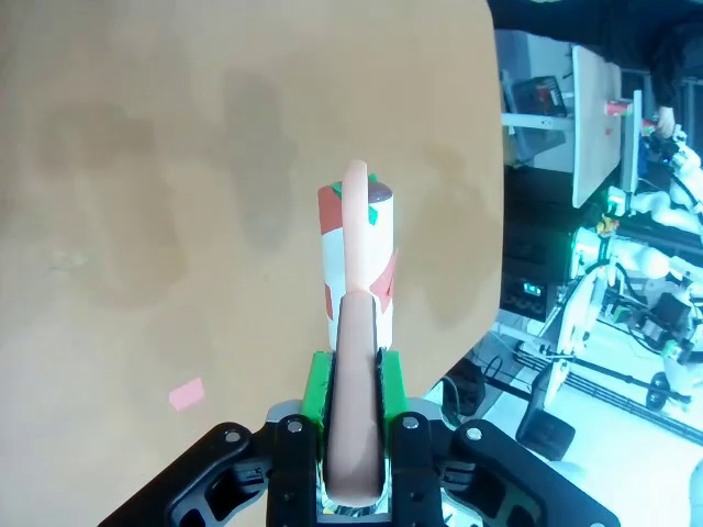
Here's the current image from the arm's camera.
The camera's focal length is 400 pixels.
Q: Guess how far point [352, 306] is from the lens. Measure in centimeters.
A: 17.7 centimeters
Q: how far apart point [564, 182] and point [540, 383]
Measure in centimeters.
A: 116.4 centimeters
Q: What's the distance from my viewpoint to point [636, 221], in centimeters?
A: 179.4 centimeters
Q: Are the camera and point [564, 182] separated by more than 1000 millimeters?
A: Yes
